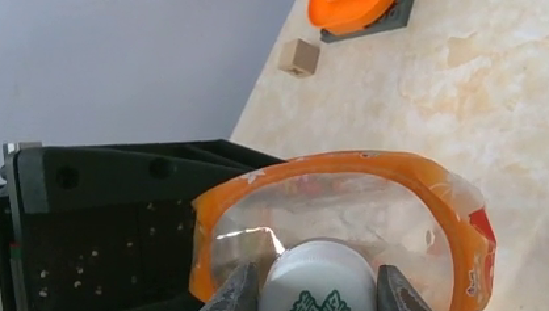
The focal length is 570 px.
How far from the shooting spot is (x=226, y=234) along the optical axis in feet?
0.613

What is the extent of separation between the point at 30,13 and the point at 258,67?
0.279 meters

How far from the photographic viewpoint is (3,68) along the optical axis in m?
0.685

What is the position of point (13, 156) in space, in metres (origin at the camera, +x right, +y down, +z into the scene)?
(-0.083, 0.001, 0.193)

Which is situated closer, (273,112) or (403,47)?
(403,47)

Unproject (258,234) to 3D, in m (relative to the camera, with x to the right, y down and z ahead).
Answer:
(-0.005, 0.025, 0.182)

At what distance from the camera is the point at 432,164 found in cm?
19.3

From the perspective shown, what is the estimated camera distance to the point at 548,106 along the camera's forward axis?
0.356 metres

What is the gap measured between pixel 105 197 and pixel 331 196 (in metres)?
0.077

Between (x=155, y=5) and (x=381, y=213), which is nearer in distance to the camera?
(x=381, y=213)

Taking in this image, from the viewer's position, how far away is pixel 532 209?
34.0 cm

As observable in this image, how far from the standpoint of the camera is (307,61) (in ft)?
2.051

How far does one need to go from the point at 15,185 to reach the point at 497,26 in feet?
1.160

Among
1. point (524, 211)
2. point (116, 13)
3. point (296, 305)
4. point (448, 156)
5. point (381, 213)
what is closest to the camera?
point (296, 305)

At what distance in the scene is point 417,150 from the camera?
447mm

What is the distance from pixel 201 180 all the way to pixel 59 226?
0.051 m

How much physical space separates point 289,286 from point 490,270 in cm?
9.5

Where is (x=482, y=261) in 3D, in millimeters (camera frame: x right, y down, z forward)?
(71, 36, 184)

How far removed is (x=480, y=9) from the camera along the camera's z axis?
440 millimetres

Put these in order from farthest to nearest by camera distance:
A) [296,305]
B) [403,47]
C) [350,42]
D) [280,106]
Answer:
[280,106] → [350,42] → [403,47] → [296,305]

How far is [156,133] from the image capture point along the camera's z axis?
775mm

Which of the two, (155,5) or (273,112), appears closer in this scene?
(273,112)

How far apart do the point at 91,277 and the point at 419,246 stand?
0.116m
